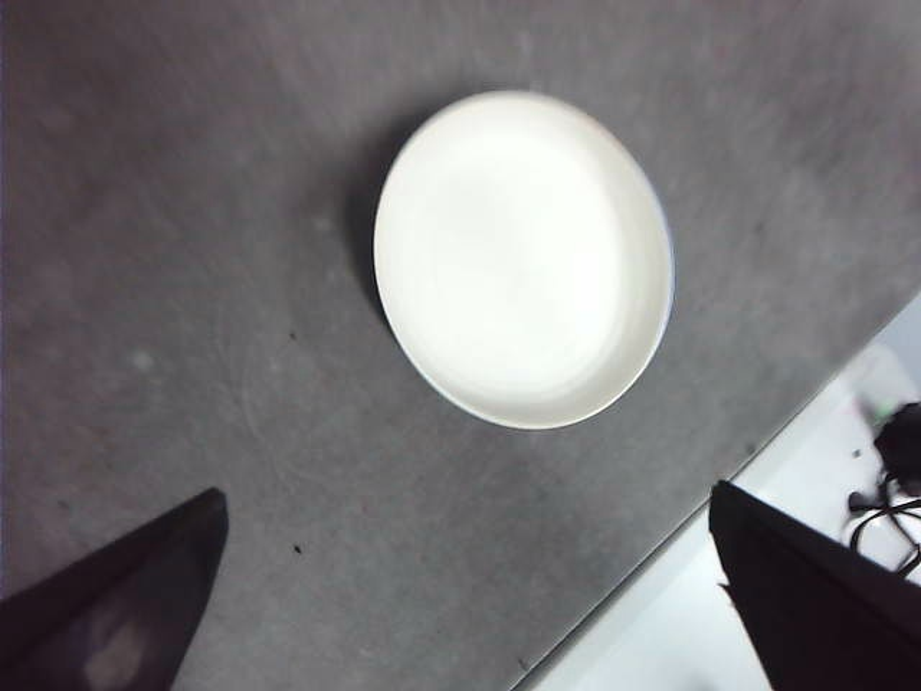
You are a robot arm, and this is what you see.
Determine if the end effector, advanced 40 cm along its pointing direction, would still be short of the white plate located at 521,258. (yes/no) no
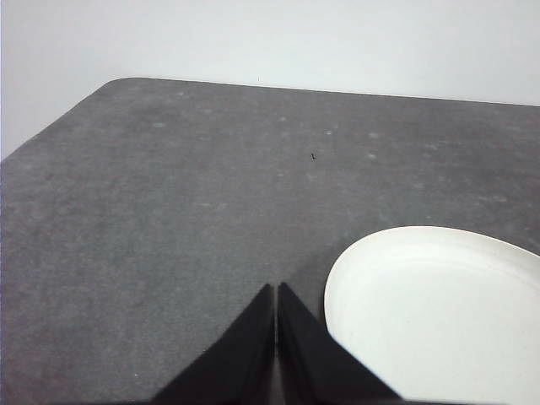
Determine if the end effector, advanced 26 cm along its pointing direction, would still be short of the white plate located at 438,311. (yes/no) no
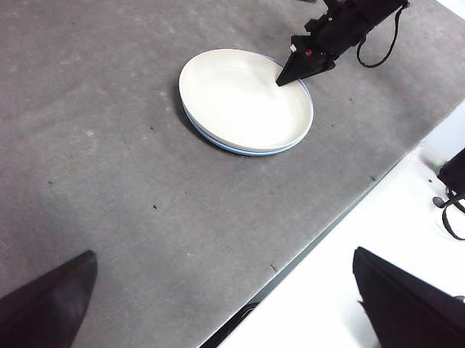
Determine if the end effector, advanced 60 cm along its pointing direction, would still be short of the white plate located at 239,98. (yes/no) no
